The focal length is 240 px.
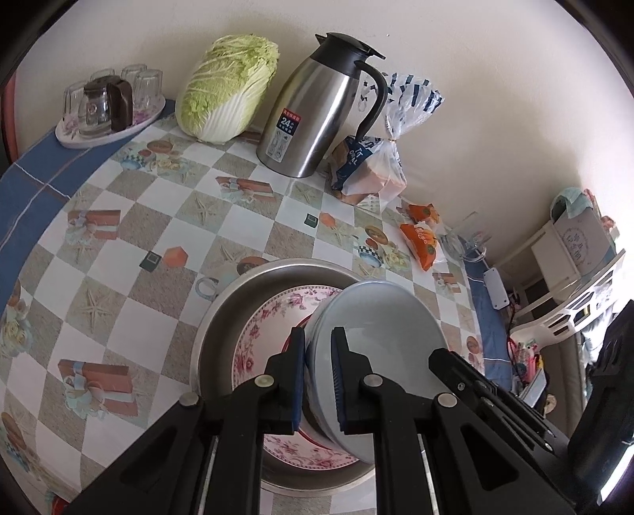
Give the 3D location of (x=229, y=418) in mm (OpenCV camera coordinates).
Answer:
(-26, 44, 60)

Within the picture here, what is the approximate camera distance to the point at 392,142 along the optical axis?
366 millimetres

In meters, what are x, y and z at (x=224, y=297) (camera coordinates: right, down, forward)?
(-0.077, 0.021, 0.193)

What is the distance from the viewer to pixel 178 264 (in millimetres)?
252

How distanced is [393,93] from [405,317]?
1.197ft

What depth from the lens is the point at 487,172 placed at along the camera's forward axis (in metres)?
0.477

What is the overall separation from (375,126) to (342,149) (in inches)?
3.29

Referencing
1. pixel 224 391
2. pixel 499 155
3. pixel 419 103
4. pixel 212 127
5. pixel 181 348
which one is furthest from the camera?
pixel 499 155

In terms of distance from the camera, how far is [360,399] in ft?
0.241

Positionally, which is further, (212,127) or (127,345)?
(212,127)

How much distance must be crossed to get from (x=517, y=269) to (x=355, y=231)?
2.554ft

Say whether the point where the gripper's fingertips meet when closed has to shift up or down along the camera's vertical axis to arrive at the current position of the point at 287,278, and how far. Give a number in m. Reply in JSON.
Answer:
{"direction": "up", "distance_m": 0.029}

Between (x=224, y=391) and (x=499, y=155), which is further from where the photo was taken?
(x=499, y=155)

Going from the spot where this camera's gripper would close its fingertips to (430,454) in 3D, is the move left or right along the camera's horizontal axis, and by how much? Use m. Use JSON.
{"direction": "right", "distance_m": 0.038}

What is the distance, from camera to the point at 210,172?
1.124 feet

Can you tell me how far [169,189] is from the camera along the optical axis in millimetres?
293

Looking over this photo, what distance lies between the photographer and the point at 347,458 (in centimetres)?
17.7

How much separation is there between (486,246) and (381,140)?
57.1cm

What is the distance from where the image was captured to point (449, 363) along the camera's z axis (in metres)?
0.139

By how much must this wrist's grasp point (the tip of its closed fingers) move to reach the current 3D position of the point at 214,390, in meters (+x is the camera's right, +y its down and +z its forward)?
(-0.079, 0.058, 0.032)

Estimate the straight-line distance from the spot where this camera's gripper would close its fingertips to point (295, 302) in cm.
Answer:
10.9

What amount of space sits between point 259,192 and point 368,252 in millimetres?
207

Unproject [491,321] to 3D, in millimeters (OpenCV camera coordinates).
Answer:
(460, 128, 506)

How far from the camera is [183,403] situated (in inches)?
2.50

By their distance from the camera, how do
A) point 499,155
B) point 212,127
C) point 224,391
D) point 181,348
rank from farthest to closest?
1. point 499,155
2. point 212,127
3. point 181,348
4. point 224,391

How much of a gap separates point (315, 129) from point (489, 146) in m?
0.436

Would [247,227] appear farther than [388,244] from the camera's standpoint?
No
